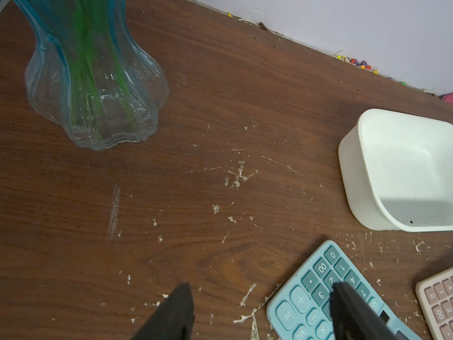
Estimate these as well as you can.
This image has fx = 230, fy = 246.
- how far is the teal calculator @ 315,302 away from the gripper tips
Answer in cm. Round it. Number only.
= 19
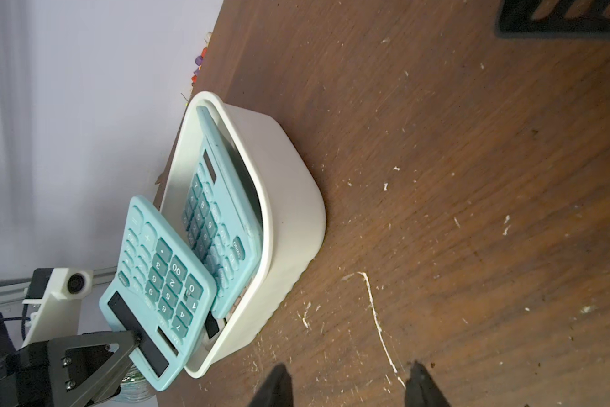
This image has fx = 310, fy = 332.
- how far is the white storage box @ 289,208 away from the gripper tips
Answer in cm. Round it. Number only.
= 13
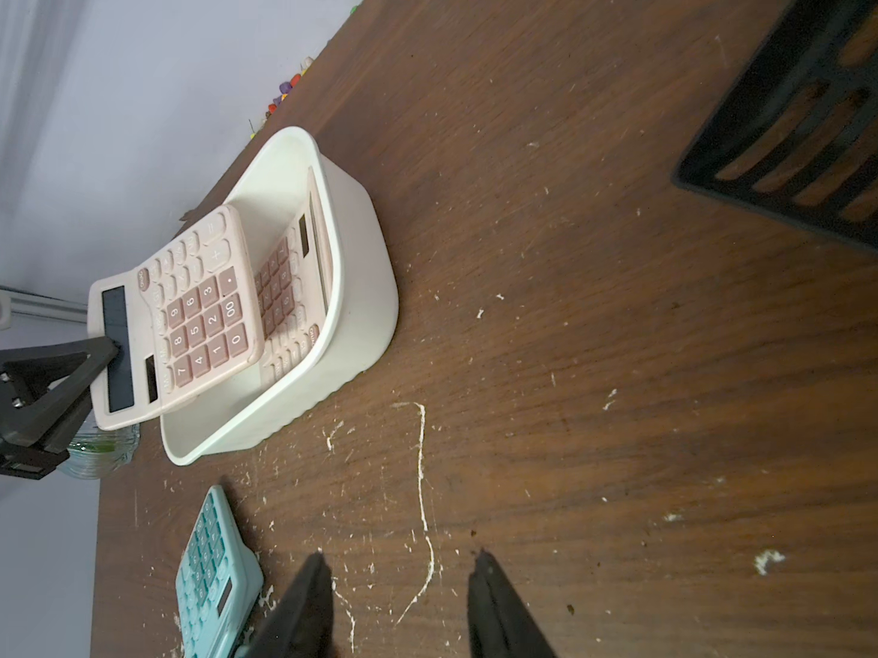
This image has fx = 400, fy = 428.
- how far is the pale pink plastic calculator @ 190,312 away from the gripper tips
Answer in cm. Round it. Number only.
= 24
